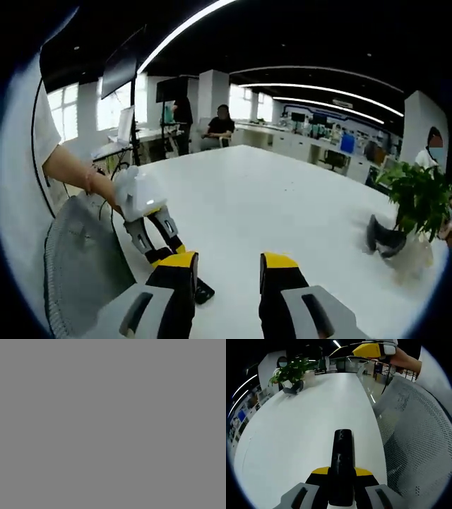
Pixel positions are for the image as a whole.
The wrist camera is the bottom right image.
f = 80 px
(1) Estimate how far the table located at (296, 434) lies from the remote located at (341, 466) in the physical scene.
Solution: About 0.150 m.
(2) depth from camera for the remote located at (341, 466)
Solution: About 0.108 m.
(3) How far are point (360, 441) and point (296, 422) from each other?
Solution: About 0.206 m.
